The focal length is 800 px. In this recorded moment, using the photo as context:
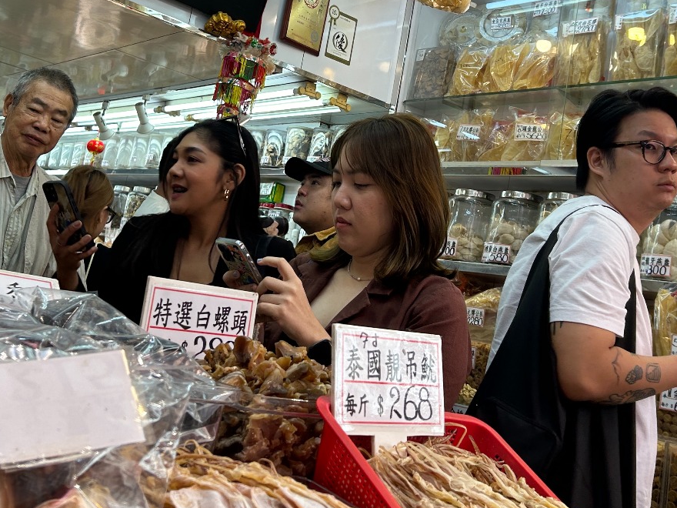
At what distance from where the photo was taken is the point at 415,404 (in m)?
1.15

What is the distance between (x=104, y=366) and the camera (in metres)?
0.70

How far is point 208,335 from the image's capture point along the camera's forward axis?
133cm

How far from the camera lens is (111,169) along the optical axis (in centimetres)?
597

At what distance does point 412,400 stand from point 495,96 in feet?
9.66

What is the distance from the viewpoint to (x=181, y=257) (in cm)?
255

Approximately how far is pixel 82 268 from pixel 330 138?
150 cm

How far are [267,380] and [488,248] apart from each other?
2.64 metres

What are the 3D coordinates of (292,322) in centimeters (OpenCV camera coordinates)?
(-9, 13, 158)

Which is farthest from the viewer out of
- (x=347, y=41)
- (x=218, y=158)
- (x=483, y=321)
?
(x=347, y=41)

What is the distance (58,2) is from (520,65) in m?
2.12

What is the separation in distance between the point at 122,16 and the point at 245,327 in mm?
2545

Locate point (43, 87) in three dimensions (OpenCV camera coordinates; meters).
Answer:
(-1.04, -0.59, 2.78)

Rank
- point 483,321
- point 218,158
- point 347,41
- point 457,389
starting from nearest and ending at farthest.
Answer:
point 457,389, point 218,158, point 483,321, point 347,41

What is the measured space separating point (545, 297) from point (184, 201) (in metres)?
1.22

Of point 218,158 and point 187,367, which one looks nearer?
point 187,367

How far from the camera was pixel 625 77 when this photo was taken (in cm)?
345

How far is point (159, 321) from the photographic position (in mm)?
1281

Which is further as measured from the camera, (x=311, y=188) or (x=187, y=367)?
(x=311, y=188)

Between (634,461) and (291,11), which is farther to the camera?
(291,11)

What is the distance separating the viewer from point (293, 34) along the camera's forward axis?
3751 mm

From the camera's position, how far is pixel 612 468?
1715 mm

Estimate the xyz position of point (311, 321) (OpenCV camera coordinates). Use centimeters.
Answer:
(-6, 13, 162)
